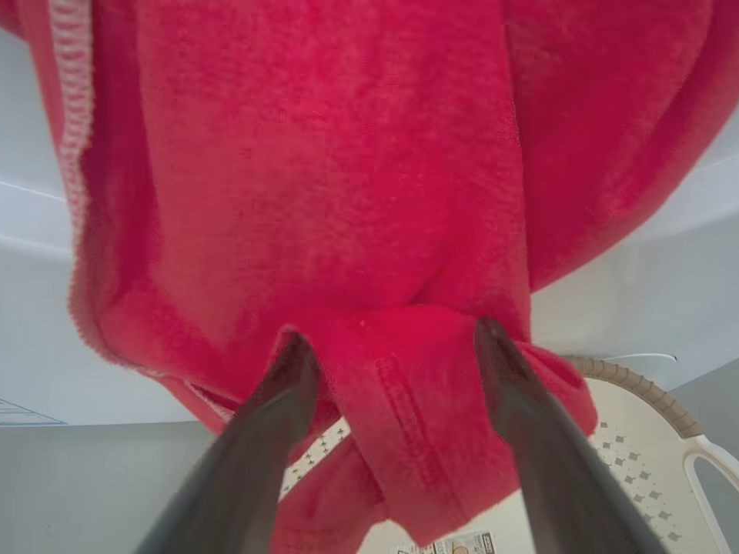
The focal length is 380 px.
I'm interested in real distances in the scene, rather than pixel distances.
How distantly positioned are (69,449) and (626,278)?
42.6 cm

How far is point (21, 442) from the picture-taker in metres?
0.326

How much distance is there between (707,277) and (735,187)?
5.2 centimetres

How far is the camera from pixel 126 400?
0.269 m

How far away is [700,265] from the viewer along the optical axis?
0.449 feet

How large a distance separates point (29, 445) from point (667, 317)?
480 millimetres

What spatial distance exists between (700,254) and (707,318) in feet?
0.253

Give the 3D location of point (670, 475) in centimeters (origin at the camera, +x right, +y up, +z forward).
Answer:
(15.7, -10.4, 18.1)

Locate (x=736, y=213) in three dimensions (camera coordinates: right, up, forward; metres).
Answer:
(0.123, 0.021, 0.112)

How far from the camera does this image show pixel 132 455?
325 millimetres

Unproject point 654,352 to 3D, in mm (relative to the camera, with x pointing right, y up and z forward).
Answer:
(180, -48, 221)

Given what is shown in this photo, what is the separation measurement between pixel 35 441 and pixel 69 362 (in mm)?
203

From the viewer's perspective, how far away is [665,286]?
14.9 cm

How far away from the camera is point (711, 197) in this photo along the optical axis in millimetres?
112

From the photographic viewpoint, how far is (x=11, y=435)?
12.91 inches

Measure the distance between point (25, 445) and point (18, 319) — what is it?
25.5 centimetres

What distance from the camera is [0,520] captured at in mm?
295

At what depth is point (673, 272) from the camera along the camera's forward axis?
0.463 feet
